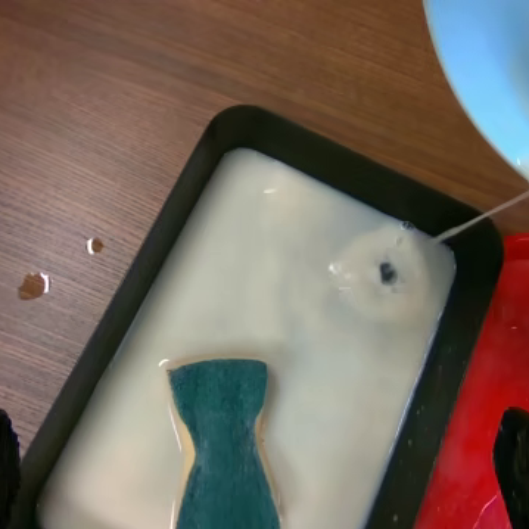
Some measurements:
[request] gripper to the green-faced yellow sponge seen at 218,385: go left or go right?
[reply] Left
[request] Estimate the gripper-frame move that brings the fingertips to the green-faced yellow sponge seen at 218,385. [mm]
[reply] 20 mm left / 95 mm down / 128 mm forward
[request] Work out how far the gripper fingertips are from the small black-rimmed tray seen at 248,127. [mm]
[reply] 232 mm
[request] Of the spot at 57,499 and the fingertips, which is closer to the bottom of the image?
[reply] The spot at 57,499
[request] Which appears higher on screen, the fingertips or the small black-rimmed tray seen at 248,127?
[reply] The small black-rimmed tray seen at 248,127
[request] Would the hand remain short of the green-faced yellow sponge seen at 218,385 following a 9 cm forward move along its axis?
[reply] Yes
